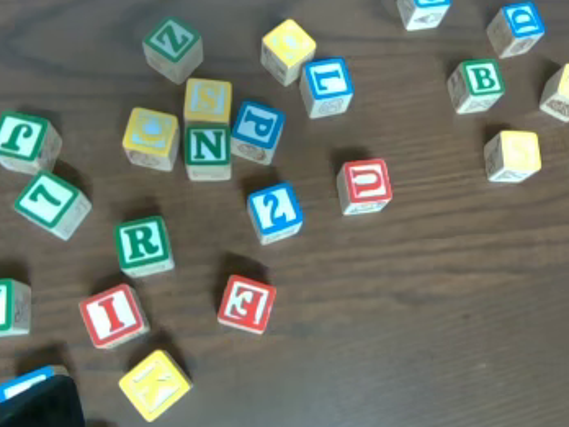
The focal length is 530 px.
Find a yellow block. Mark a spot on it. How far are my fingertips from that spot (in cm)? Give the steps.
Where the fingertips would meet: at (327, 407), depth: about 9.5 cm
Yellow block: at (156, 383), depth: about 31.1 cm
Ahead = object depth - fingertip depth = 31.1 - 9.5 = 21.6 cm
Right of the fingertips: about -10.2 cm
Down from the fingertips: about 6.2 cm
Total distance = sqrt(ahead^2 + right^2 + down^2) = sqrt(21.6^2 + (-10.2)^2 + 6.2^2) = 24.7 cm
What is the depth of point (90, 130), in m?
0.373
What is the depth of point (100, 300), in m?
0.317
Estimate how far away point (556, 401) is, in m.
0.381
